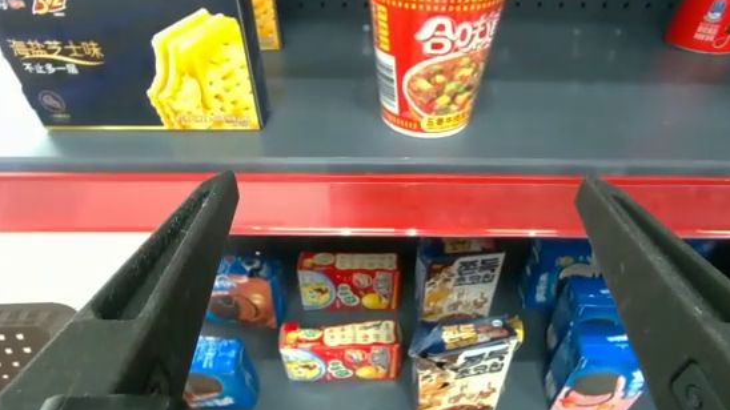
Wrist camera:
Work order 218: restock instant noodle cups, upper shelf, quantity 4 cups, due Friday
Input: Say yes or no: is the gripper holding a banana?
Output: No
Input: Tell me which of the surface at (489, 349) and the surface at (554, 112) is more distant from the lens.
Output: the surface at (489, 349)
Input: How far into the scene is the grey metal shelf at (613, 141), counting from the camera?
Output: approx. 301 mm
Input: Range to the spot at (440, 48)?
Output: approx. 263 mm
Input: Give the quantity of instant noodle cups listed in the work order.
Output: 4 cups
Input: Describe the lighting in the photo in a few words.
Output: Bright and fairly even, dimmer on the lower shelf
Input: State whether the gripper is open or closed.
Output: Open
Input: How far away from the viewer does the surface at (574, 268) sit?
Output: approx. 630 mm
